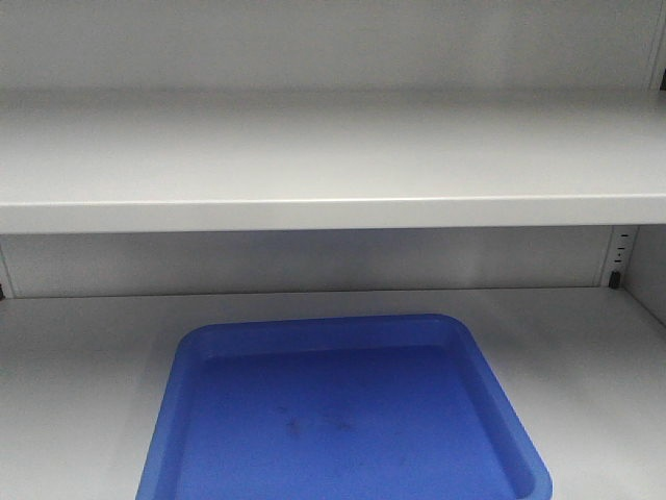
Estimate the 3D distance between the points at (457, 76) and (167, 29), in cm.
34.8
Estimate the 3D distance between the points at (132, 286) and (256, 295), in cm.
17.7
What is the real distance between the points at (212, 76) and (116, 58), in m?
0.112
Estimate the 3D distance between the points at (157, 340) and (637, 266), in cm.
64.8
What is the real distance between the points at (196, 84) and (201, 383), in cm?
34.8
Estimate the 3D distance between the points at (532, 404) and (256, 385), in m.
0.292
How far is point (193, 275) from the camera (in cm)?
72.1
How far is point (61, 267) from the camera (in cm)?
70.6
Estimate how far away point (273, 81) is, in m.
0.617
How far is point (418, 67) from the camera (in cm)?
61.9
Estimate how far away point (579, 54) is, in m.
0.621
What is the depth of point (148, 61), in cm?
60.3
